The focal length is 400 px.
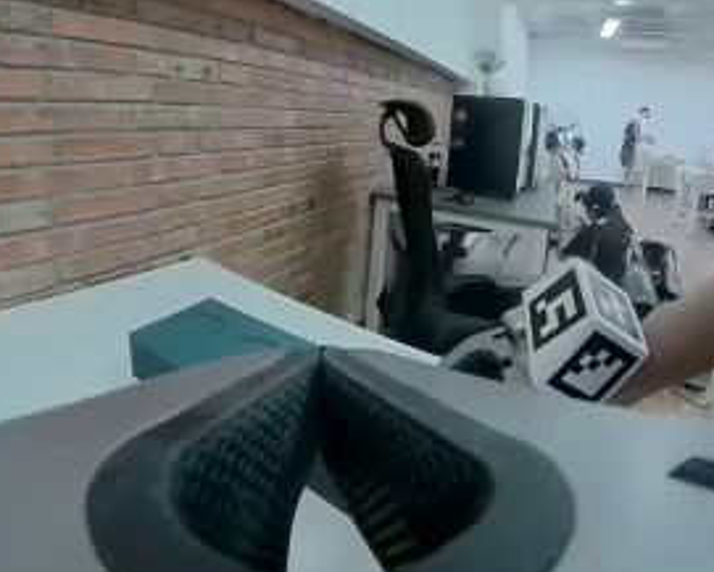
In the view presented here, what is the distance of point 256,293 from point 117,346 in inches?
11.70

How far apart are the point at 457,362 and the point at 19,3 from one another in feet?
2.75

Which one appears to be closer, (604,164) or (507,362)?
(507,362)

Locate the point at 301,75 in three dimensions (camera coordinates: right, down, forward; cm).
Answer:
(-17.2, -66.8, 113.9)

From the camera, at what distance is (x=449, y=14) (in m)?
1.95

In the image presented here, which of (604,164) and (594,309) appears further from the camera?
(604,164)

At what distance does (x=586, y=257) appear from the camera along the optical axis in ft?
7.17

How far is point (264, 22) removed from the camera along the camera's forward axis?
91.8 centimetres

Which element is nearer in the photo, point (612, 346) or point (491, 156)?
point (612, 346)

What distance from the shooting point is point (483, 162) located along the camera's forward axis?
180.9cm

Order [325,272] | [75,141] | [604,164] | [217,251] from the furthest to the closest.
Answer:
[604,164], [325,272], [217,251], [75,141]

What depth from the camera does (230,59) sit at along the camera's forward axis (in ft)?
2.83

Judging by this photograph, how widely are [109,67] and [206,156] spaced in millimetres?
338

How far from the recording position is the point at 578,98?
4.08 m

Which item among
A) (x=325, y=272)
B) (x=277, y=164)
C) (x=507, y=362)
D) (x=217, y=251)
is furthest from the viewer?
(x=325, y=272)

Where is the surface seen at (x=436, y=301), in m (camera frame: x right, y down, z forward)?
(0.257, 0.056, 1.342)

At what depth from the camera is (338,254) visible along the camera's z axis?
5.615 feet

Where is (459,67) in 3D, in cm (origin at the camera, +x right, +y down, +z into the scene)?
(72.0, -139.6, 232.4)

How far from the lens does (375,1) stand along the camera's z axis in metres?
1.18

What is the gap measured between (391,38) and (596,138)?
3.98 metres

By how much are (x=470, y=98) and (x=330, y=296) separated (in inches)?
44.27

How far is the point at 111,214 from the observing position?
28.86 inches

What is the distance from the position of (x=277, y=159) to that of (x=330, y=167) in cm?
33.1
